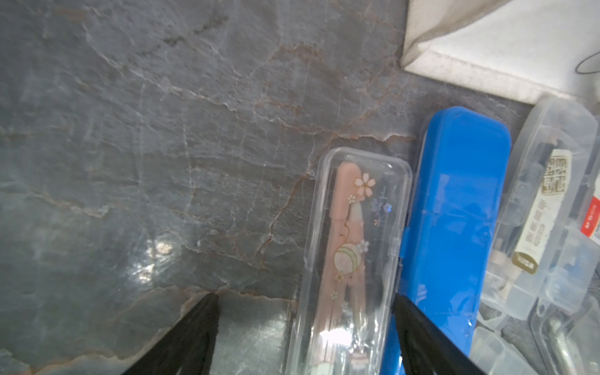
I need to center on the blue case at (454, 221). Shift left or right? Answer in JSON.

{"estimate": "right"}

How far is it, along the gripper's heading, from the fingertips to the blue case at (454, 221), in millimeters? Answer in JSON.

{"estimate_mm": 26}

